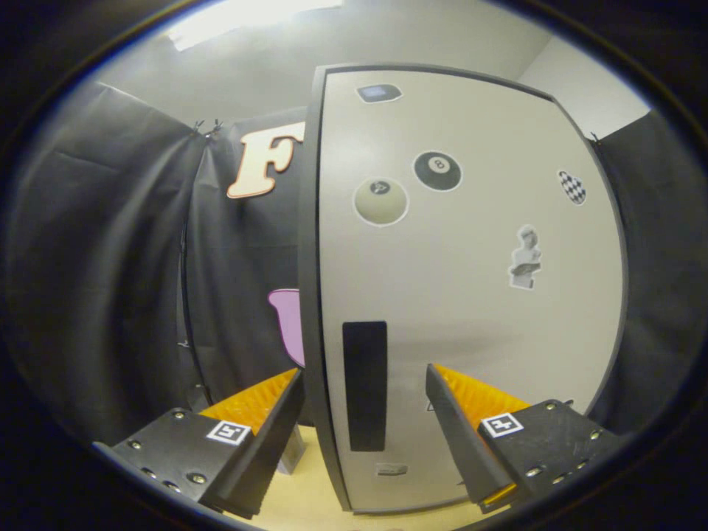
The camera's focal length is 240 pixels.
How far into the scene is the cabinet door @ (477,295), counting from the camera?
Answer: 158 millimetres
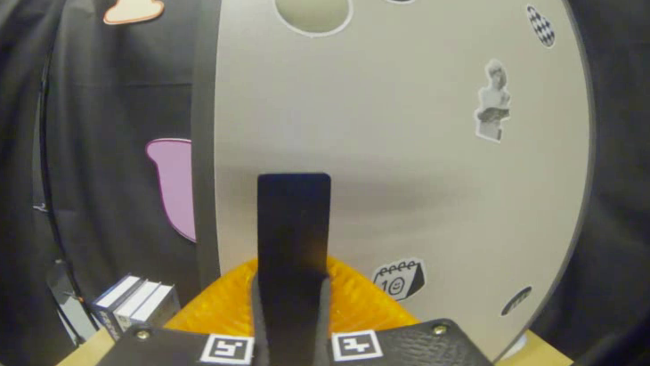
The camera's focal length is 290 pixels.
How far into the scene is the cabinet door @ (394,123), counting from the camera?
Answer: 144 millimetres
